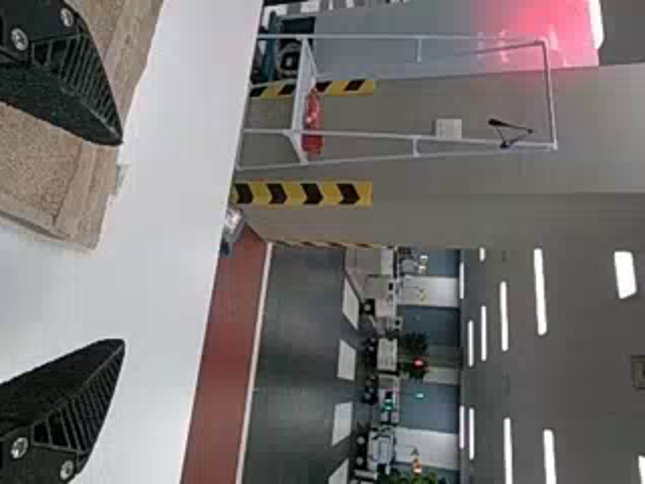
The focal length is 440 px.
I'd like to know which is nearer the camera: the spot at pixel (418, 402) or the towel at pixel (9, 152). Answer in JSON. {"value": "towel at pixel (9, 152)"}
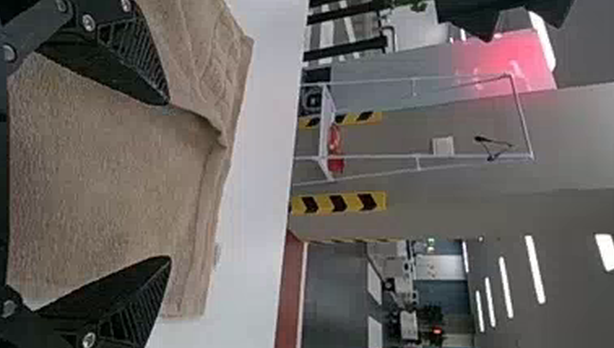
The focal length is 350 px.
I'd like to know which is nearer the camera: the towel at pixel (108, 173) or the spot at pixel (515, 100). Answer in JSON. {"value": "towel at pixel (108, 173)"}
